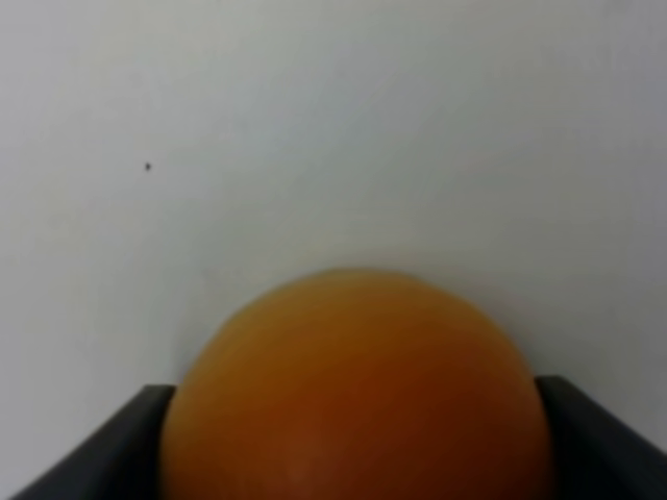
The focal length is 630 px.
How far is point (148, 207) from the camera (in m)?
0.120
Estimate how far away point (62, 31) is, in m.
0.110
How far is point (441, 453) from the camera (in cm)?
8.3
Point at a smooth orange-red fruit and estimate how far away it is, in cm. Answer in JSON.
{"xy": [357, 384], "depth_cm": 8.6}
